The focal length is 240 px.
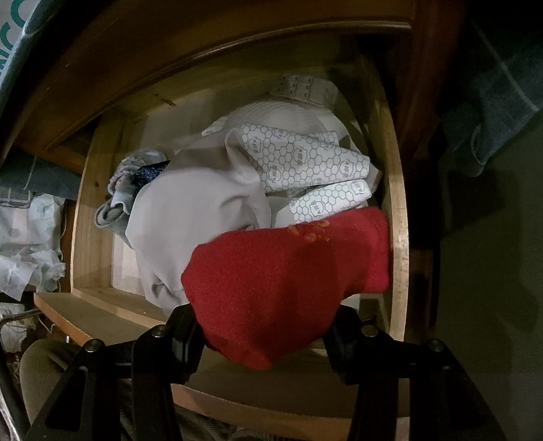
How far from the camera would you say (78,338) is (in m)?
0.121

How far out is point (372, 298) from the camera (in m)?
0.184

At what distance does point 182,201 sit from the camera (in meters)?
0.139

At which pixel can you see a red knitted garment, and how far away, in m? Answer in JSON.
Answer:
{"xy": [284, 274], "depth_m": 0.085}

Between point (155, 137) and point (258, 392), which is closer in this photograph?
point (258, 392)

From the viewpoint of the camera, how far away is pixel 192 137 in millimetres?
277

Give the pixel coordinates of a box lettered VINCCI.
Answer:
(7, 50)

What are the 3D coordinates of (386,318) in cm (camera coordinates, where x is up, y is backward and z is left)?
(-6.5, -13.5, -7.7)

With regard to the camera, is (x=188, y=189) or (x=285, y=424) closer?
(x=285, y=424)

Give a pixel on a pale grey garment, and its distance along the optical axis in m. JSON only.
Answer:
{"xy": [187, 208], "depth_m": 0.137}

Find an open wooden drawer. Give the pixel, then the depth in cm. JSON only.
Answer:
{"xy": [397, 201], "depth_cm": 13.3}

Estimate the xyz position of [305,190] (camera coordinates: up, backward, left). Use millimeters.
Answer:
(18, -142, -21)

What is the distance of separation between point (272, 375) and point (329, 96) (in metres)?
0.230

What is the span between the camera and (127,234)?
150 mm

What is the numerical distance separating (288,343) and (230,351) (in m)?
0.022

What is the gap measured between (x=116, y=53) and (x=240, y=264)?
14.1 centimetres

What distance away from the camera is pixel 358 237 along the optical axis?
0.381 ft

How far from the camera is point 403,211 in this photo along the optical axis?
0.429 ft

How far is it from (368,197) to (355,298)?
0.331 feet

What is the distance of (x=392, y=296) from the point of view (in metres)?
0.125

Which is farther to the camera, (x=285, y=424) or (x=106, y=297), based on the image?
(x=106, y=297)
